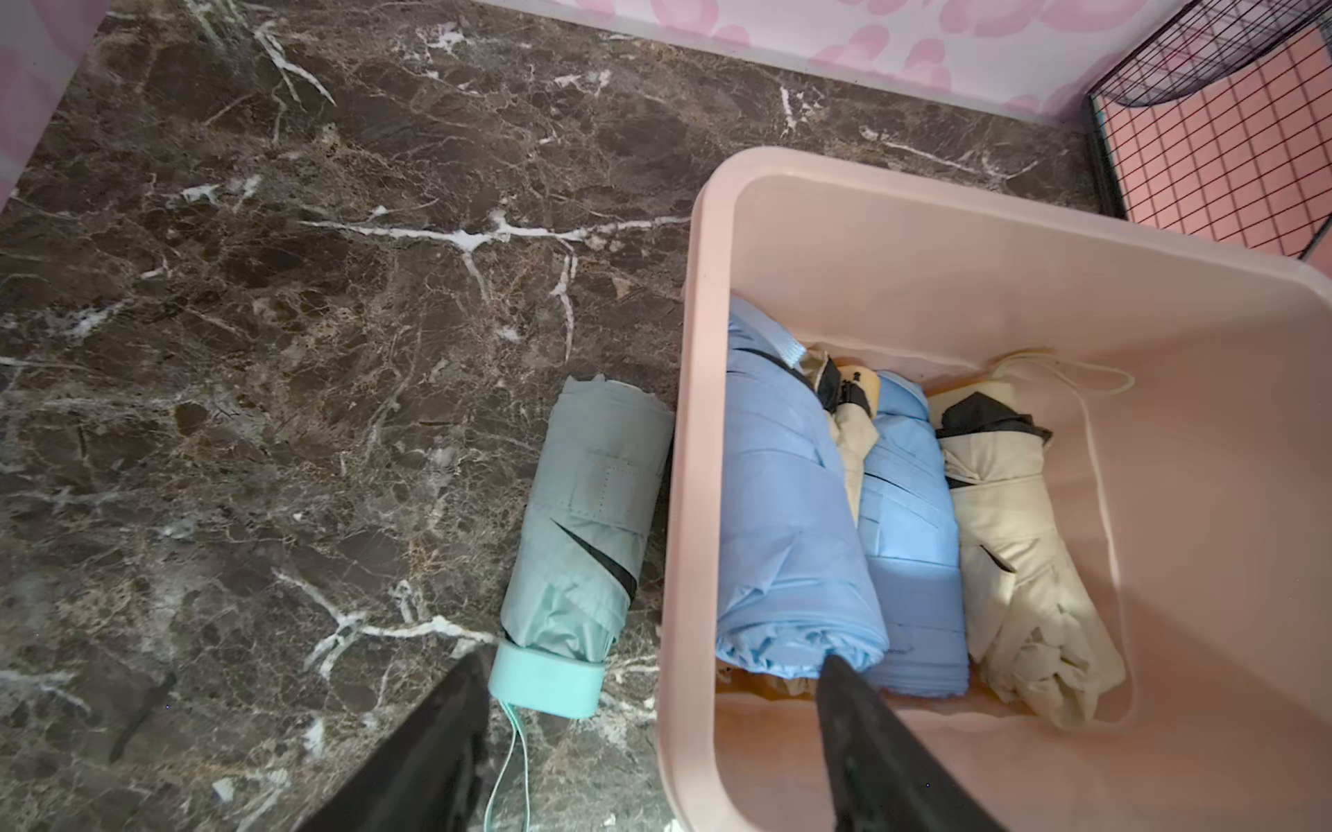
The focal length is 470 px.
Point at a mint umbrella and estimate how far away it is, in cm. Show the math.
Position in the image: (584, 525)
Endpoints: (521, 533), (641, 563)
Size in the image = sqrt((641 - 521)^2 + (563 - 533)^2) = 124 px
Physical size: about 6.3 cm
Depth = focal length * physical size / size in the image = 470 * 6.3 / 124 = 23.9 cm
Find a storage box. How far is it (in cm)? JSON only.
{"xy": [691, 360], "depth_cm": 14.7}
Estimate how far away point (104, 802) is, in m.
0.209
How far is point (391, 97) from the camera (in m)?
0.327
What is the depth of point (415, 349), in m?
0.283
